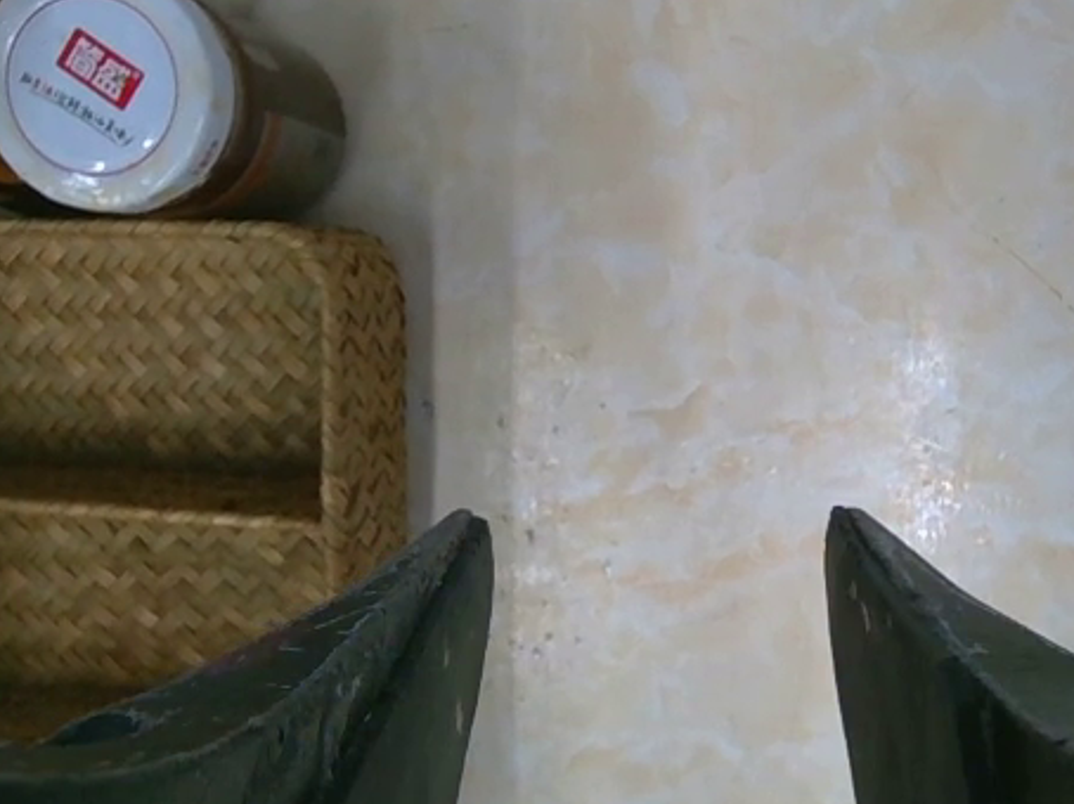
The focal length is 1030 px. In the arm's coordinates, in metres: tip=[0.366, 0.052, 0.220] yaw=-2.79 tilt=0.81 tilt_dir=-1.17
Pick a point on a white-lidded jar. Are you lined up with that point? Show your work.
White-lidded jar: pixel (157, 114)
Where the gripper would land if it went straight down: (693, 410)
Gap right in the image ≈ -0.132 m
Gap up in the image ≈ 0.081 m
Image right, in the arm's axes = (cos(yaw), sin(yaw)) = (cos(-2.79), sin(-2.79)) = (-0.939, -0.344)
Image up, in the arm's axes = (-sin(yaw), cos(yaw)) = (0.344, -0.939)
Move = gap right × image right + gap up × image up = -0.132 × (-0.939, -0.344) + 0.081 × (0.344, -0.939) = (0.152, -0.031) m
New position = tip + move = (0.366, 0.052) + (0.152, -0.031) = (0.518, 0.021) m
Length of the move = √(0.152² + (-0.031)²) = 0.155 m
Lined up (within 0.02 m)? 0.155 ≥ 0.02, so no
